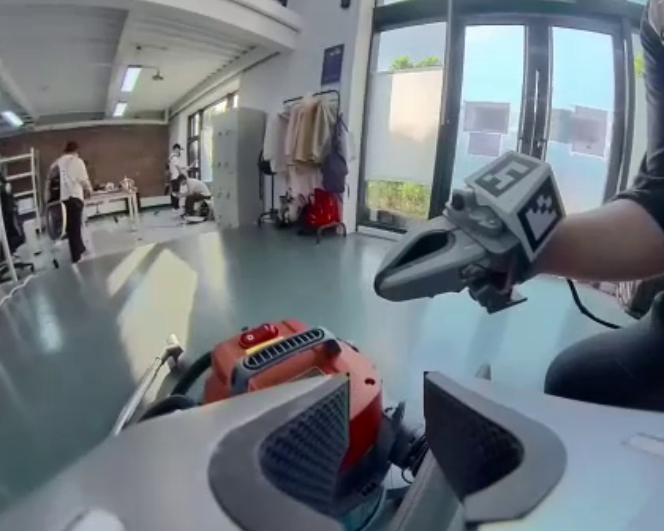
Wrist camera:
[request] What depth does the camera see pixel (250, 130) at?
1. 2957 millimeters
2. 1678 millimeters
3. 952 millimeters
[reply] 1.
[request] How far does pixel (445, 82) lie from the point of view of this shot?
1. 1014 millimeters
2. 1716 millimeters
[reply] 2.
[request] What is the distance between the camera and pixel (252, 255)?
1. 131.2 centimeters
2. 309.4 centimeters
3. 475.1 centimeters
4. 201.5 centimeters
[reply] 4.
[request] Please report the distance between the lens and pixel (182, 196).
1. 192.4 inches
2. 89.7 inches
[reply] 1.
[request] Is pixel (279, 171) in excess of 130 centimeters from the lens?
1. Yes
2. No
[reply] 1.
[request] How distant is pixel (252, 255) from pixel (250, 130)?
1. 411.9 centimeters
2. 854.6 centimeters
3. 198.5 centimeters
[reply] 3.
